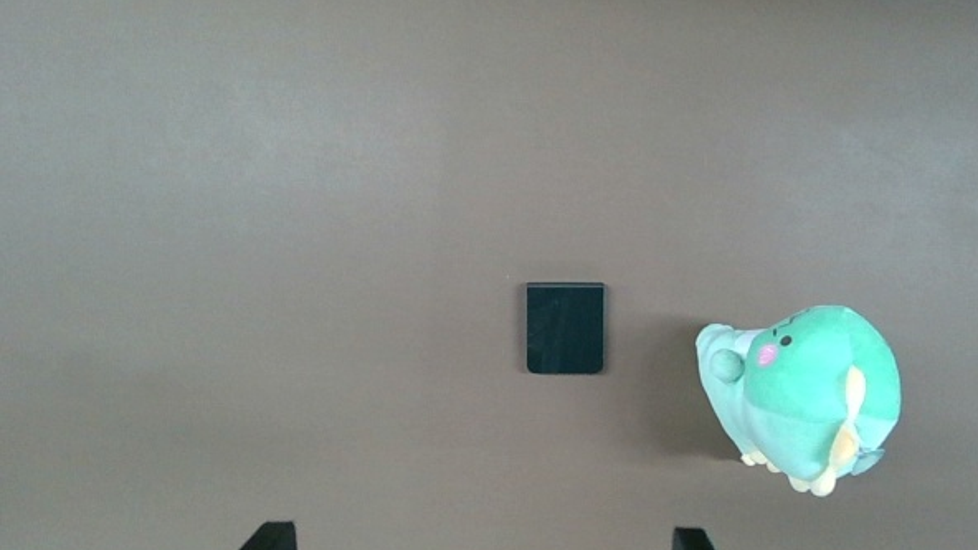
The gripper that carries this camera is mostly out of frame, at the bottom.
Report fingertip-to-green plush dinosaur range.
329 mm
